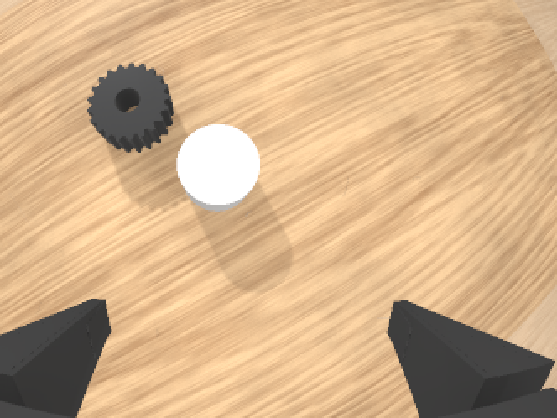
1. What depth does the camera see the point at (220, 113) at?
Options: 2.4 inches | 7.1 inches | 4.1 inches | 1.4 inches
7.1 inches
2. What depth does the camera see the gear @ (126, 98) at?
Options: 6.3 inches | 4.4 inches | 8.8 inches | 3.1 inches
6.3 inches
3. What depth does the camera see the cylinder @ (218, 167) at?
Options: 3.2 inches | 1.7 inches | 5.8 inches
5.8 inches
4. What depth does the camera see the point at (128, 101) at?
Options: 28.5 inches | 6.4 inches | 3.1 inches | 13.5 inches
6.4 inches
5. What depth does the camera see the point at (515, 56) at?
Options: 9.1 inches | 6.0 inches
9.1 inches
